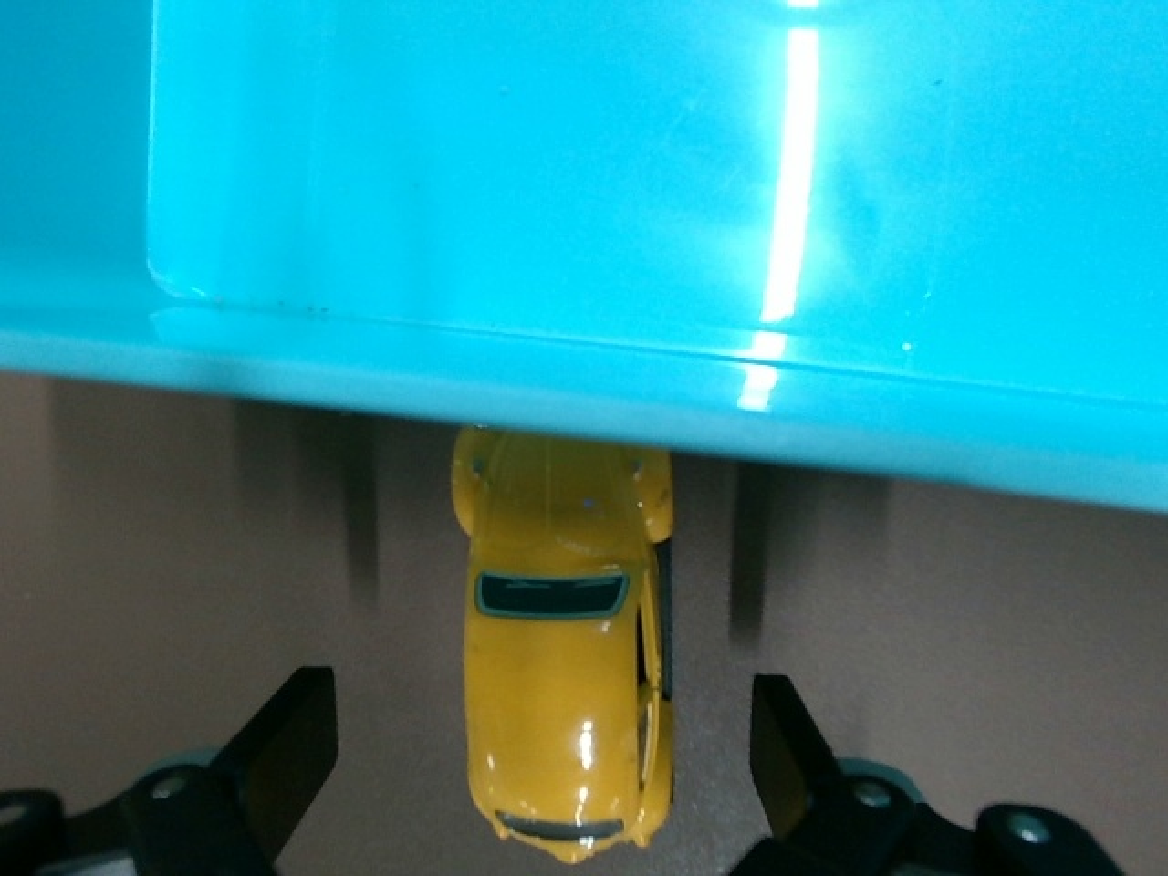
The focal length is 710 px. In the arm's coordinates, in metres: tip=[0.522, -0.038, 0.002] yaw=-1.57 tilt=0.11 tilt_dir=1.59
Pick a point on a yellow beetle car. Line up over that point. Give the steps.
Yellow beetle car: pixel (566, 519)
Where the gripper would land: (545, 713)
Offset right in the picture: about 0.008 m
Offset up in the picture: about 0.049 m
Picture right, in the arm's axes = (cos(yaw), sin(yaw)) = (cos(-1.57), sin(-1.57)) = (0.001, -1.000)
Picture up, in the arm's axes = (-sin(yaw), cos(yaw)) = (1.000, 0.001)
Move = offset right * picture right + offset up * picture up = 0.008 * (0.001, -1.000) + 0.049 * (1.000, 0.001) = (0.049, -0.008) m
Goal = tip + move = (0.522, -0.038) + (0.049, -0.008) = (0.571, -0.046) m
Distance to move = sqrt(0.049^2 + (-0.008)^2) = 0.050 m
Lined up to begin with (within 0.02 m)? 0.050 >= 0.02, so no
